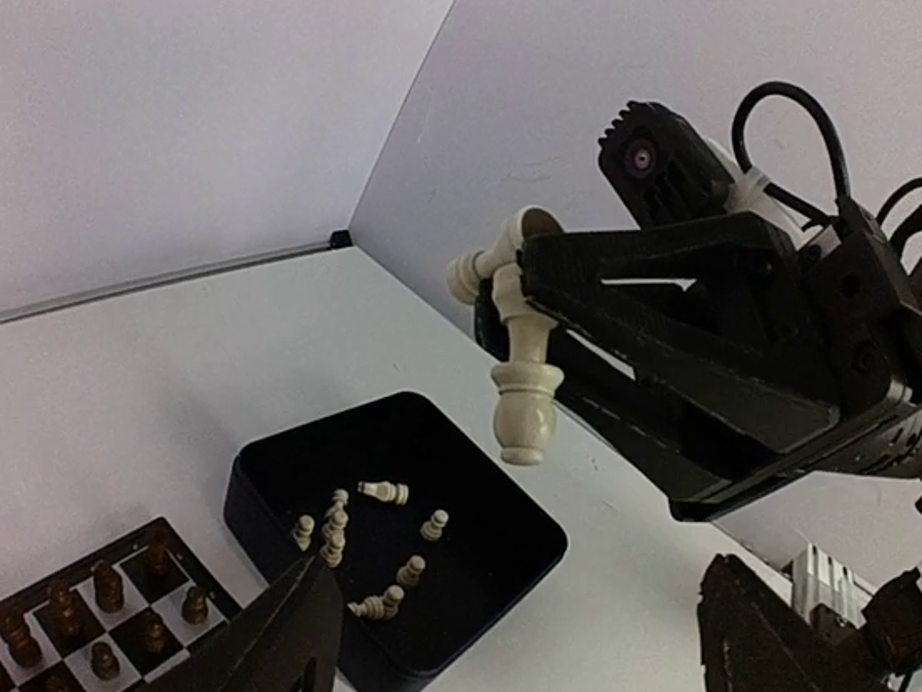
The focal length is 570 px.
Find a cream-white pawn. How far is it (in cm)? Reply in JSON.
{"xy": [524, 419], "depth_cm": 11.6}
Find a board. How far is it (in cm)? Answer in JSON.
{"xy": [160, 594], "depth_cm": 24.9}
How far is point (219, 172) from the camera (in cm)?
51.7
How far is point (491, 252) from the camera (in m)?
0.134
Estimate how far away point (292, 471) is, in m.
0.376
